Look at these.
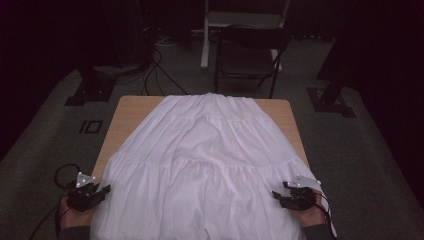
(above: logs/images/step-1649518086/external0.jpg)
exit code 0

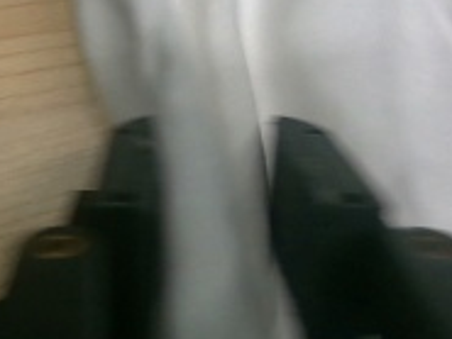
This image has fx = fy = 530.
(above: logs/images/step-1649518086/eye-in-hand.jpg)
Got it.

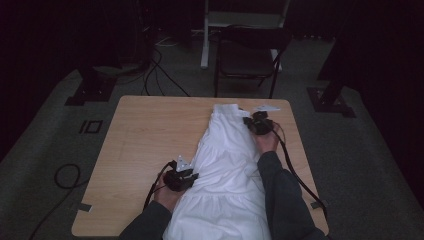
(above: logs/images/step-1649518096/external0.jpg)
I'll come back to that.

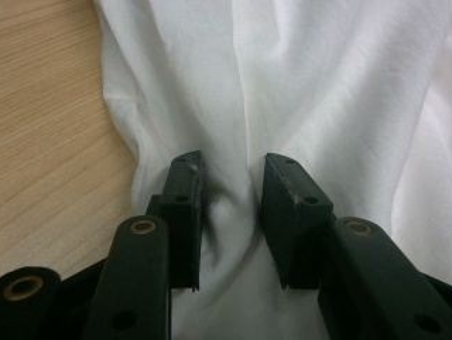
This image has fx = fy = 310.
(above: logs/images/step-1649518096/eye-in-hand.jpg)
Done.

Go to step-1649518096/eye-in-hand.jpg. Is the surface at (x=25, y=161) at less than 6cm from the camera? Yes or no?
no

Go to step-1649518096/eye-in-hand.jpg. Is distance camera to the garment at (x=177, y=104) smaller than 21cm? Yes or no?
yes

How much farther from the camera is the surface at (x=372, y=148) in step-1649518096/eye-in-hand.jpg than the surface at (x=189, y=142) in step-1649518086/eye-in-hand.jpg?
2.3cm

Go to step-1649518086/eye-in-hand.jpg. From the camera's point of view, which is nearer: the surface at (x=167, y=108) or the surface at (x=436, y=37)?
the surface at (x=167, y=108)

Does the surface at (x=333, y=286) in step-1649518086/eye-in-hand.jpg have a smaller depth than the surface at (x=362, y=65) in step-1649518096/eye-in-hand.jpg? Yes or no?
yes

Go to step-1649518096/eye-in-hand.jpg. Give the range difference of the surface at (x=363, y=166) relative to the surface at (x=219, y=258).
approx. 3.0cm

